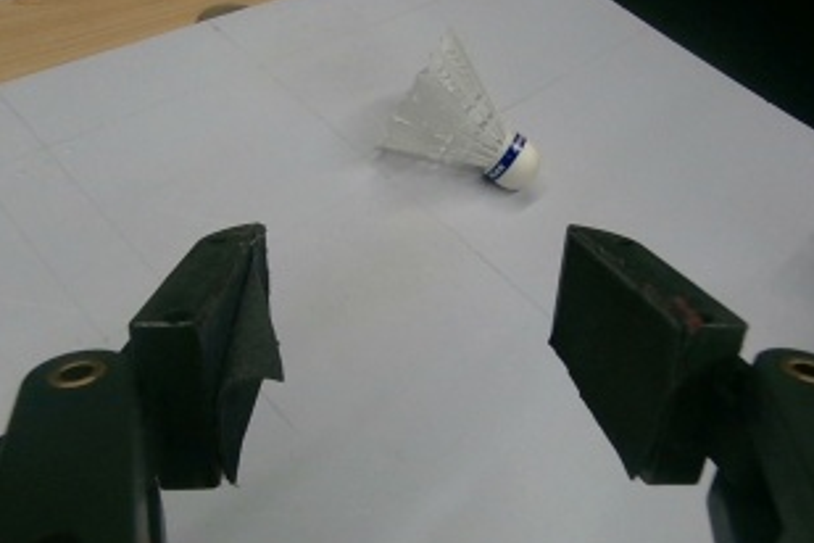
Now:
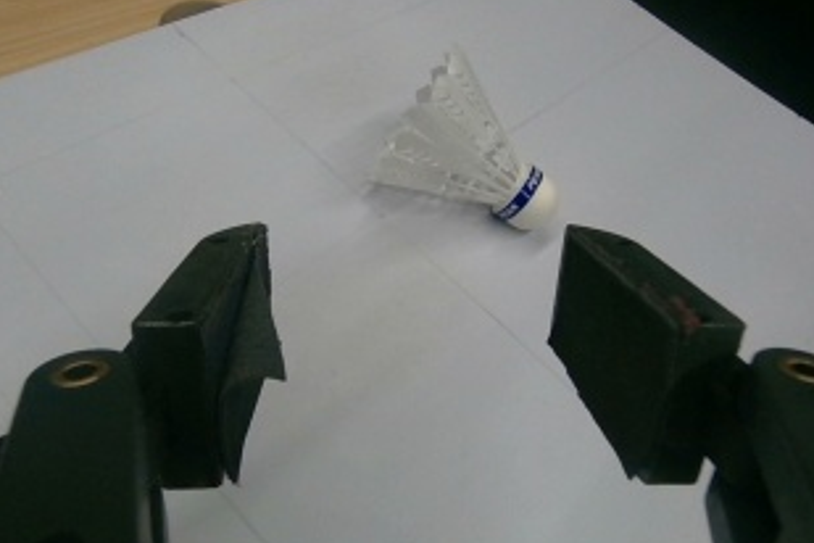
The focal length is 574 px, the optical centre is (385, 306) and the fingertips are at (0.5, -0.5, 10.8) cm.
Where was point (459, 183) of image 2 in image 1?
[455, 147]
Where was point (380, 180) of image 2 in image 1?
[386, 144]
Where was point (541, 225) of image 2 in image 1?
[524, 183]
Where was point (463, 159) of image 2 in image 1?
[458, 128]
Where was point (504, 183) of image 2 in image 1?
[493, 148]
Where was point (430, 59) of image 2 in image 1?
[432, 48]
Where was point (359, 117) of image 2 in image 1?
[369, 96]
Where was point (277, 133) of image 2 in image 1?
[298, 109]
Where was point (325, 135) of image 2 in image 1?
[339, 111]
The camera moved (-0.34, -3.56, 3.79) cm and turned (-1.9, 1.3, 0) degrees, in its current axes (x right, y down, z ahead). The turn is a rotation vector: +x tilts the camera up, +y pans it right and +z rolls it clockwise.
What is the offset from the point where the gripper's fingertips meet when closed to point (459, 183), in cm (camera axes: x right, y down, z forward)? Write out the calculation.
Match in image 1: (455, 147)
Lens distortion: small
Without the rotation = (455, 147) rotated by (1.9, -1.3, 0) degrees = (442, 127)
Disparity in y = 127 - 183 = -56 px
Pixels from centre = 127 - 306 = -179 px
Depth = (focal length · move down - pixels from centre · move ahead) / disparity = (574 · (-3.56) - (-179) · 3.79) / (-56) = (-2043.44 - (-678.41)) / (-56) = -1365.03 / (-56) = 24.4 cm
Right of the camera = (x - centre x) · depth / focal length = (459 - 385) · 24.4 / 574 = 3.1 cm
Down from the camera = (y - centre y) · depth / focal length = (183 - 306) · 24.4 / 574 = -5.2 cm
From the fingertips = (right, down, depth) - fingertips = (3.1, -5.2, 24.4) - (0.5, -0.5, 10.8) = (2.6, -4.7, 13.6) cm
Is that point where the fingertips would close? no
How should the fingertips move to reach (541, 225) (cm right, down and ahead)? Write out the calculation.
Match in image 1: (524, 183)
Lens distortion: small
Without the rotation = (524, 183) rotated by (1.9, -1.3, 0) degrees = (511, 164)
Disparity in y = 164 - 225 = -61 px
Pixels from centre = 164 - 306 = -142 px
Depth = (focal length · move down - pixels from centre · move ahead) / disparity = (574 · (-3.56) - (-142) · 3.79) / (-61) = (-2043.44 - (-538.18)) / (-61) = -1505.26 / (-61) = 24.7 cm
Right of the camera = (x - centre x) · depth / focal length = (541 - 385) · 24.7 / 574 = 6.7 cm
Down from the camera = (y - centre y) · depth / focal length = (225 - 306) · 24.7 / 574 = -3.5 cm
From the fingertips = (right, down, depth) - fingertips = (6.7, -3.5, 24.7) - (0.5, -0.5, 10.8) = (6.2, -3.0, 13.9) cm
Is that point where the fingertips would close? no
